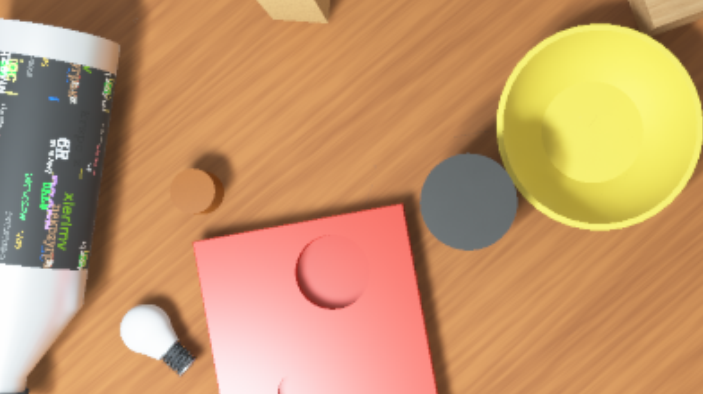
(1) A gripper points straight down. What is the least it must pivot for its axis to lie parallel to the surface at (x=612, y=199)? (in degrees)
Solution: 41
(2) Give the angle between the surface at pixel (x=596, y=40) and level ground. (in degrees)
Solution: 65
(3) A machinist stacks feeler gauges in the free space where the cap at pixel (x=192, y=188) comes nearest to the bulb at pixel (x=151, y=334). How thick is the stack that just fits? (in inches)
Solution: 2.0
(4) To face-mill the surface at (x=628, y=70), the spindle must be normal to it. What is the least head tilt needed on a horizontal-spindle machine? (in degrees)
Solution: 43
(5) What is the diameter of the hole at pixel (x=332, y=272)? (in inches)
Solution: 1.5
